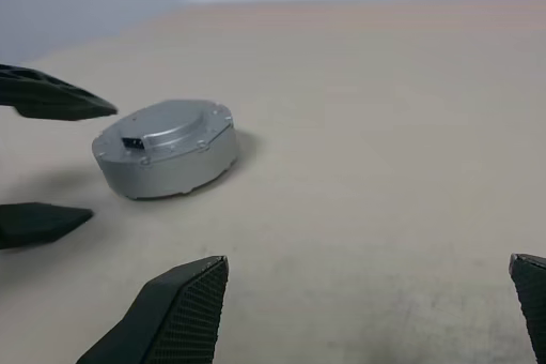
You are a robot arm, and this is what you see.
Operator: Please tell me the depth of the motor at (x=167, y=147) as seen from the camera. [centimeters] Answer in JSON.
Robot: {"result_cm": 25.4}
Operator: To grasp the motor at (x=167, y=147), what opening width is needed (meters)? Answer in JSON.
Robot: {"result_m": 0.088}
